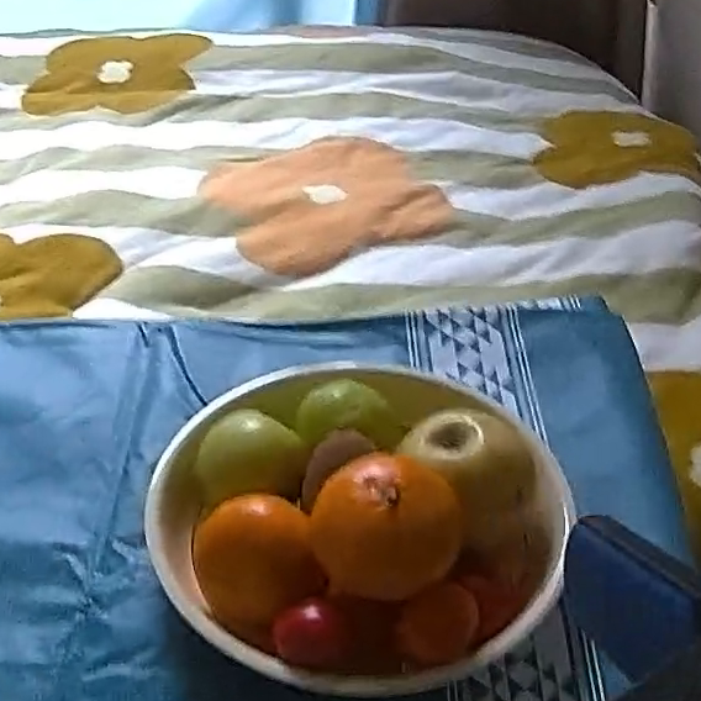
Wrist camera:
Pick the nearer of the large orange seen at (384, 514) and the bowl. Answer in a sentence.
Between the large orange seen at (384, 514) and the bowl, the one closer to the camera is the large orange.
Quick check: the large orange seen at (384, 514) wider than 0.2 m? Reply YES or NO.
NO
